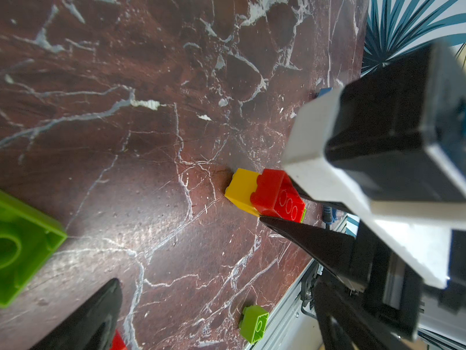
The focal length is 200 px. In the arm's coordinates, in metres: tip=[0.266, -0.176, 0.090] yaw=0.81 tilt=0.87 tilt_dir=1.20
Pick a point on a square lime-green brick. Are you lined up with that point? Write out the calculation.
Square lime-green brick: at (1, 238)
Spot straight below the gripper: (143, 235)
Gap right in the picture ~ -0.068 m
Gap up in the picture ~ 0.028 m
Picture right, in the arm's axes = (cos(yaw), sin(yaw)) = (cos(0.81), sin(0.81)) = (0.689, 0.724)
Picture up, in the arm's axes = (-sin(yaw), cos(yaw)) = (-0.724, 0.689)
Move = gap right * picture right + gap up * picture up = -0.068 * (0.689, 0.724) + 0.028 * (-0.724, 0.689) = (-0.067, -0.030) m
New position = tip + move = (0.266, -0.176) + (-0.067, -0.030) = (0.199, -0.206) m
Length of the move = sqrt((-0.067)**2 + (-0.030)**2) = 0.073 m
Lined up (within 0.02 m)? 0.073 >= 0.02, so no
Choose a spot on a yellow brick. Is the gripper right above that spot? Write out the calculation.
Yellow brick: at (242, 186)
Spot straight below the gripper: (143, 235)
Gap right in the picture ~ 0.090 m
Gap up in the picture ~ 0.023 m
Picture right, in the arm's axes = (cos(yaw), sin(yaw)) = (cos(0.81), sin(0.81)) = (0.689, 0.724)
Picture up, in the arm's axes = (-sin(yaw), cos(yaw)) = (-0.724, 0.689)
Move = gap right * picture right + gap up * picture up = 0.090 * (0.689, 0.724) + 0.023 * (-0.724, 0.689) = (0.045, 0.081) m
New position = tip + move = (0.266, -0.176) + (0.045, 0.081) = (0.311, -0.095) m
Length of the move = sqrt(0.045**2 + 0.081**2) = 0.093 m
Lined up (within 0.02 m)? 0.093 >= 0.02, so no
